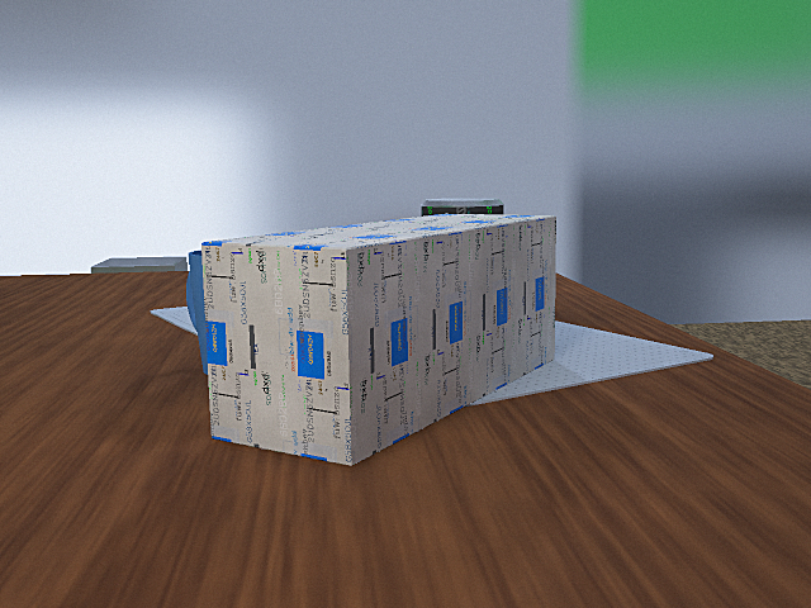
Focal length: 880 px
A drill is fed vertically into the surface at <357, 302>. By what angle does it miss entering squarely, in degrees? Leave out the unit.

90

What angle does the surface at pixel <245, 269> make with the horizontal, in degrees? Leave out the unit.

90

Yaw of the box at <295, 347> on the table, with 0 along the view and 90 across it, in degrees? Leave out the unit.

31

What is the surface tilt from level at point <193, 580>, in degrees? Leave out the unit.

0

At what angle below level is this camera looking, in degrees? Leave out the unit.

9

